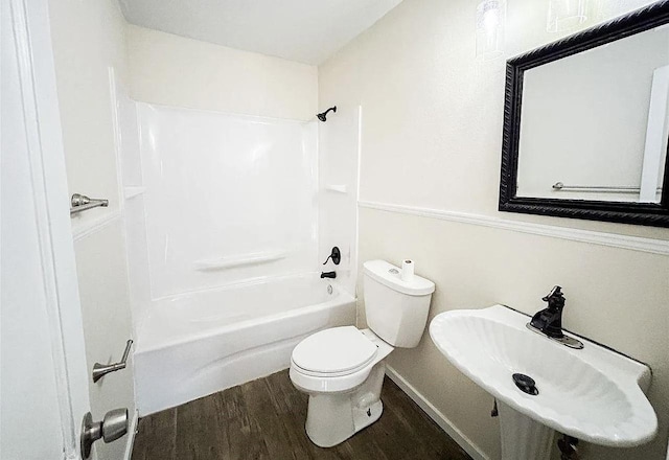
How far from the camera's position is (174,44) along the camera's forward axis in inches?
81.9

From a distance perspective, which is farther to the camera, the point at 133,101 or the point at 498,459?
the point at 133,101

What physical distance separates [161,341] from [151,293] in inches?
26.3

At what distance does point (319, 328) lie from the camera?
2.12 m

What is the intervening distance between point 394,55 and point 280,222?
158cm

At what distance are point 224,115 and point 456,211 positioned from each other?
1.91m

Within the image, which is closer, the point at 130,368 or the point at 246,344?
the point at 130,368

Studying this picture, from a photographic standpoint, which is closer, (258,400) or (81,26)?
(81,26)

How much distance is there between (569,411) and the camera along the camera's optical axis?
840 mm

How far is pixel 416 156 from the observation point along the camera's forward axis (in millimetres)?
1621

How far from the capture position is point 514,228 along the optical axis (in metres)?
1.17

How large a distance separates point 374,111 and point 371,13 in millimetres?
551

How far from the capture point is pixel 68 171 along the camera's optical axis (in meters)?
0.84

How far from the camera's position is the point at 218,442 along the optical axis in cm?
150

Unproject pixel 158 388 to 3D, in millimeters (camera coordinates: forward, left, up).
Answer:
(1673, 1000, -900)

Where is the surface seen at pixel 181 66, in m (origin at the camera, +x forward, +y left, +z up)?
(2.13, 1.11, 1.18)

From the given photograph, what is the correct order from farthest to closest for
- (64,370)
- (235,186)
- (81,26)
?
(235,186) → (81,26) → (64,370)

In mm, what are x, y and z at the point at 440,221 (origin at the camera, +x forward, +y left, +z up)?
(1502, -541, 45)

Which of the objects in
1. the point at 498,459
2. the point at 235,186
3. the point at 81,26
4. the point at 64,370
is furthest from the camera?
the point at 235,186

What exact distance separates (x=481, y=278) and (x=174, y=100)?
231cm

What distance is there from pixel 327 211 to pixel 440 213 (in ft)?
4.34

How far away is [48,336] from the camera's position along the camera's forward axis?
0.40m

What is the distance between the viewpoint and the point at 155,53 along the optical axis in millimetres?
2037
